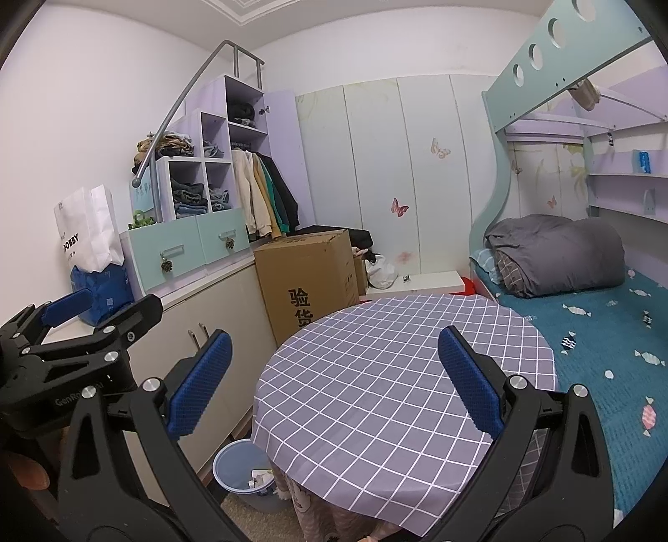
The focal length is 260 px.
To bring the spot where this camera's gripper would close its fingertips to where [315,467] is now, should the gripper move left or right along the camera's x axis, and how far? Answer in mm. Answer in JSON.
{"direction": "left", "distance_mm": 25}

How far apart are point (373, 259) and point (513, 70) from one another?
4.888 ft

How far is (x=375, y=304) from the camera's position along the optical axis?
708mm

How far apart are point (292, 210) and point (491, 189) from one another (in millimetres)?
1397

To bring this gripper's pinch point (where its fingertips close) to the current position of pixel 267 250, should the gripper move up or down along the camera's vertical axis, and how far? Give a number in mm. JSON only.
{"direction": "up", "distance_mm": 68}

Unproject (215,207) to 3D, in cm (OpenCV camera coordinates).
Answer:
(-63.9, -26.0, 125.7)

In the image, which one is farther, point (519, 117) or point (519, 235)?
point (519, 235)

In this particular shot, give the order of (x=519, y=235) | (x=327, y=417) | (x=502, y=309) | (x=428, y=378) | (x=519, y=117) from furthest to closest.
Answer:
(x=519, y=235) > (x=519, y=117) > (x=502, y=309) > (x=428, y=378) > (x=327, y=417)

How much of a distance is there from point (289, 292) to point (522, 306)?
1.17 meters

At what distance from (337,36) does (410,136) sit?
1074mm

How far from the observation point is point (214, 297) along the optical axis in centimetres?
103.6

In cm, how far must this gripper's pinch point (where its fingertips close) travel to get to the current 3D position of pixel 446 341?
5.5

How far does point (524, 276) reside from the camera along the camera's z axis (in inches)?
39.48

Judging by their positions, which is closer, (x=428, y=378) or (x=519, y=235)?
(x=428, y=378)

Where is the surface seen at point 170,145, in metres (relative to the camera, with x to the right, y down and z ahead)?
(-0.768, -0.520, 0.944)

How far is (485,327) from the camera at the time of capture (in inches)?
18.50

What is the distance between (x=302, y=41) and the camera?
5.219ft

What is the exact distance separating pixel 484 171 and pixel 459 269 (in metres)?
0.73

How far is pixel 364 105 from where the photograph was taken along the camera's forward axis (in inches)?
63.94

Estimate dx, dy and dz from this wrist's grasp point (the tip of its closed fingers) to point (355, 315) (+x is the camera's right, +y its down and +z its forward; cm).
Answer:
(5.4, 11.8, 53.5)

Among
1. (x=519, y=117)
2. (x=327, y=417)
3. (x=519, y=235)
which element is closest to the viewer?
(x=327, y=417)

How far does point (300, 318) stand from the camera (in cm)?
133.2

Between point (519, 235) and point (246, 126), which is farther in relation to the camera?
point (246, 126)

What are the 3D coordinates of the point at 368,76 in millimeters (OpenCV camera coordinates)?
(250, -1331, 1563)

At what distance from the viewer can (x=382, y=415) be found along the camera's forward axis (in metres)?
0.32

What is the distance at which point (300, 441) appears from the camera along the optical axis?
28.6cm

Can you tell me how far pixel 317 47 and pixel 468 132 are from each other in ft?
4.46
